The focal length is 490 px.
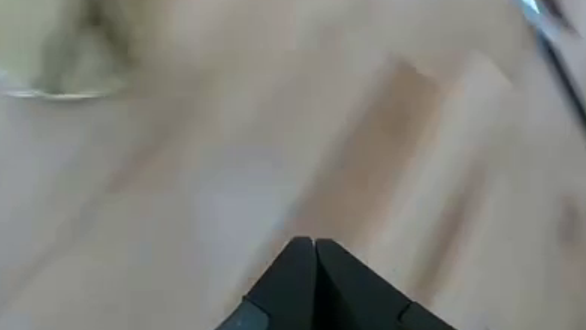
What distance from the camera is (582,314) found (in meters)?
0.29

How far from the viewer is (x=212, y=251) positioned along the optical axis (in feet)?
0.68

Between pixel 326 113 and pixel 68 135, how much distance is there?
0.12 m

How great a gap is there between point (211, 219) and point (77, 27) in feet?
0.30

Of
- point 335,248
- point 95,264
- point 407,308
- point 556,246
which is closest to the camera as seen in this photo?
point 407,308

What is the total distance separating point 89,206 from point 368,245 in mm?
130

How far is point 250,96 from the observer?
235mm

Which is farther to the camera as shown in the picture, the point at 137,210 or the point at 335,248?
the point at 137,210

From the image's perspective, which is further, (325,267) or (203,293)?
(203,293)

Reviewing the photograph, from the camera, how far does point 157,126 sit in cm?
21.1

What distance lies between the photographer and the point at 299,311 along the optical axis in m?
0.07

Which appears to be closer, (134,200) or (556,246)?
(134,200)

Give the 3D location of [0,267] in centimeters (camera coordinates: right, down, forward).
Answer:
(-10.6, 3.7, 17.1)

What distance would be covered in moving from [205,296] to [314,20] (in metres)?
0.15

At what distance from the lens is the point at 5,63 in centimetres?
18.8

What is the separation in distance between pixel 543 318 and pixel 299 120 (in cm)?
17.7

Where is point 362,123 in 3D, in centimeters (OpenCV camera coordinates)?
(3.6, -2.2, 25.9)

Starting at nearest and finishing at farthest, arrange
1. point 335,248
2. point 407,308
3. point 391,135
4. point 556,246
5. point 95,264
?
point 407,308 → point 335,248 → point 95,264 → point 391,135 → point 556,246

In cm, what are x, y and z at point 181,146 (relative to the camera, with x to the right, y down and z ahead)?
(-5.0, -0.8, 21.4)

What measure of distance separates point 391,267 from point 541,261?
0.347 feet

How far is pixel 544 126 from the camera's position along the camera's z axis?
32.0cm

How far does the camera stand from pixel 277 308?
7.1 centimetres

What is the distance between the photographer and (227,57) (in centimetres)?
23.6
